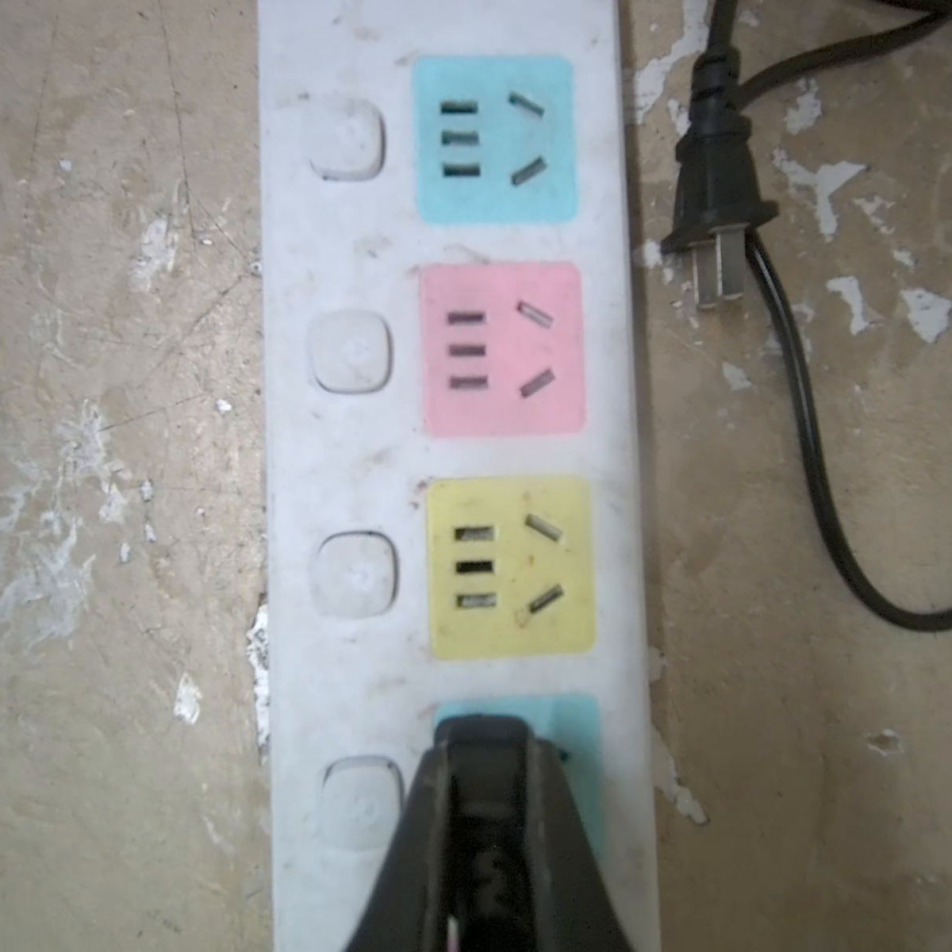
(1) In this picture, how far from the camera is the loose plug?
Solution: ~121 millimetres
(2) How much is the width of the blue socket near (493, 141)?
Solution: ~35 millimetres
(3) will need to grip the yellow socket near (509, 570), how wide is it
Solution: ~34 millimetres
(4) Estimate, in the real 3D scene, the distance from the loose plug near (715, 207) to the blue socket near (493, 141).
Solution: ~52 millimetres
